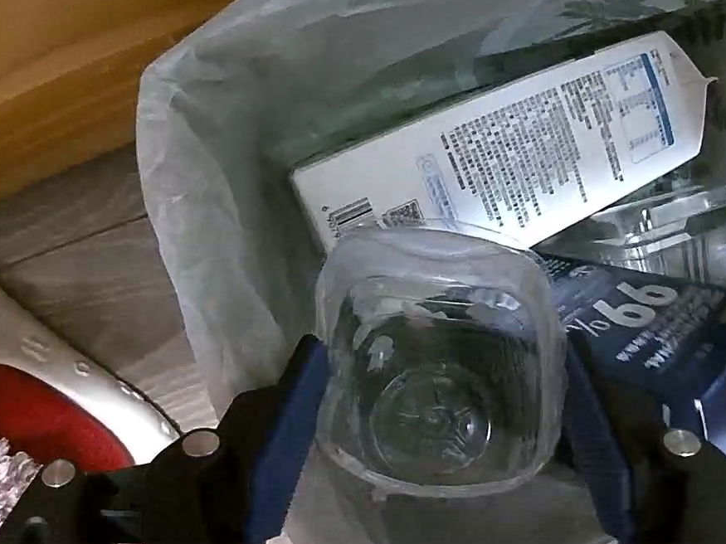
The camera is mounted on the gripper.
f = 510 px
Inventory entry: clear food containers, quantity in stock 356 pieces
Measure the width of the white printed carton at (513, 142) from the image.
About 72 millimeters across.
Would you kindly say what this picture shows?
It shows a gripper with a clear plastic container between its fingers, above a bag-lined space holding empty-looking packaging.
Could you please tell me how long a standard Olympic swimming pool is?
A standard Olympic swimming pool is 50 metres long.
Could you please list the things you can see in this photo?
I can see a clear plastic container, gripper fingers, a white printed carton, a dark blue package, a pale plastic bag, a wood-look floor, and a red and white item at the left.
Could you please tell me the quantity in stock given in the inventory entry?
356 pieces
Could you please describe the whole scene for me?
The view looks down into a pale plastic bag that holds a white printed carton, a dark blue package and some clear plastic. A gripper's two dark fingers are on either side of a clear, open container in the foreground. Around the bag are a grey-brown wood-look floor, an orange-brown wooden surface and a red and white item.
